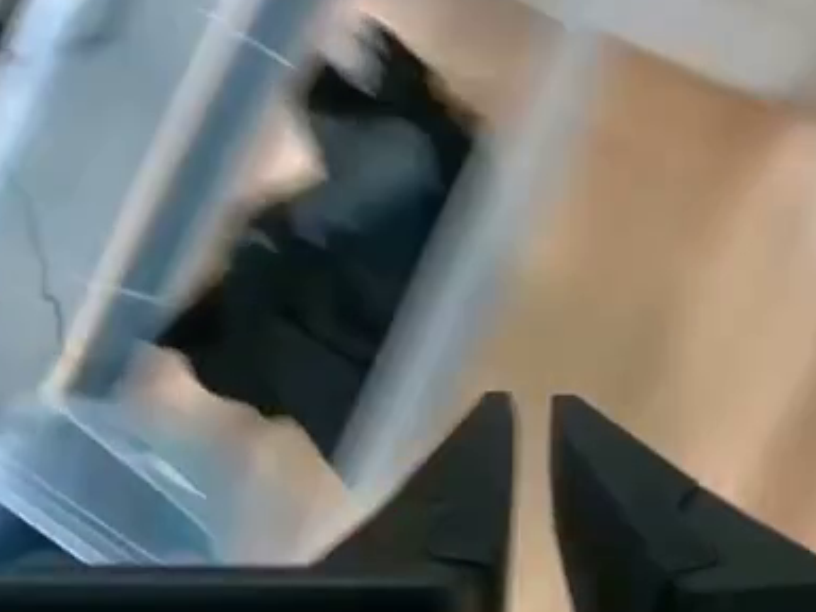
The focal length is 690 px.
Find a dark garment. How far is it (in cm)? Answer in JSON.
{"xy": [321, 279], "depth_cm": 36.2}
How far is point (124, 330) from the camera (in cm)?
38.4
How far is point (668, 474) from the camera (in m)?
0.077
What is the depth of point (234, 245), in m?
0.379
